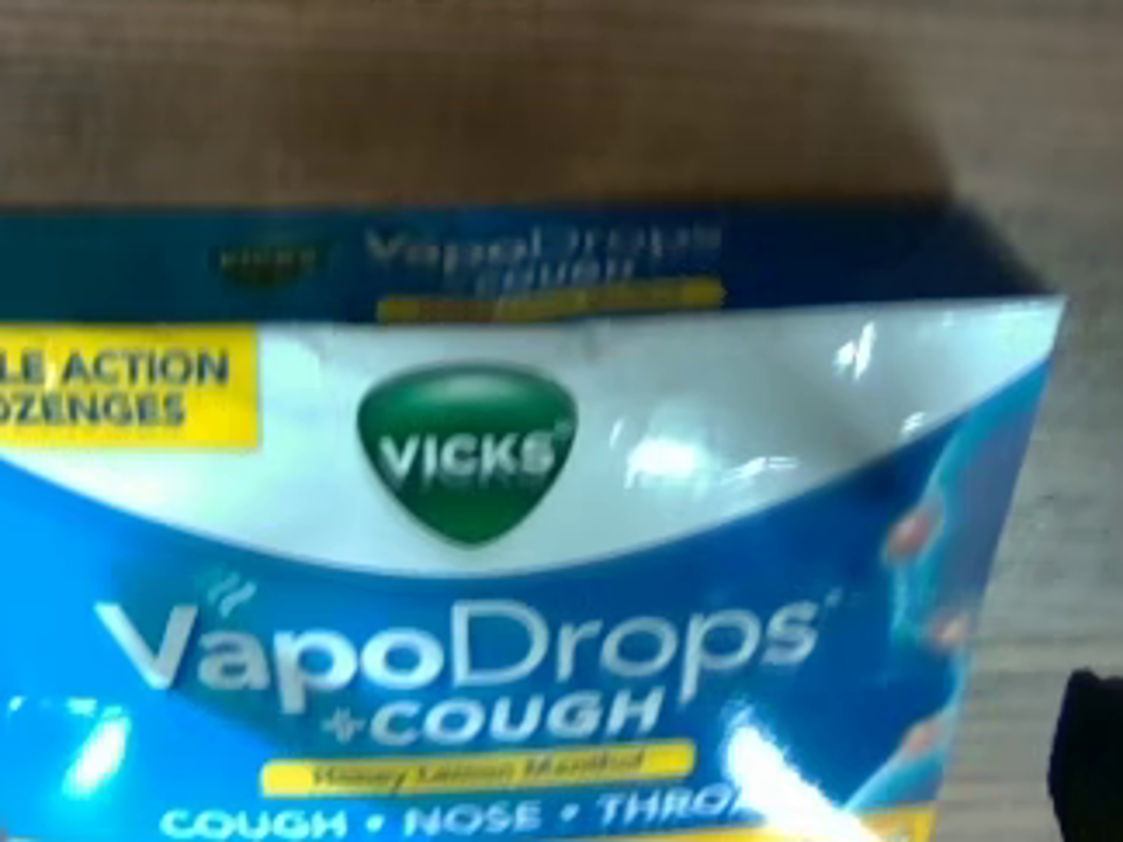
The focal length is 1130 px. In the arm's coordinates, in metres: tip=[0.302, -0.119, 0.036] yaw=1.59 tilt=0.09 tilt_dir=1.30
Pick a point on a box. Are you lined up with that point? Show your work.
Box: pixel (452, 518)
Going straight down, the gripper lands at: (528, 600)
Offset right in the picture ~ -0.007 m
Offset up in the picture ~ 0.010 m
Picture right, in the arm's axes = (cos(yaw), sin(yaw)) = (cos(1.59), sin(1.59)) = (-0.019, 1.000)
Picture up, in the arm's axes = (-sin(yaw), cos(yaw)) = (-1.000, -0.019)
Move = offset right * picture right + offset up * picture up = -0.007 * (-0.019, 1.000) + 0.010 * (-1.000, -0.019) = (-0.010, -0.007) m
Target = tip + move = (0.302, -0.119) + (-0.010, -0.007) = (0.292, -0.126) m
Length of the move = sqrt((-0.010)**2 + (-0.007)**2) = 0.012 m
Lined up (within 0.02 m)? 0.012 < 0.02, so yes
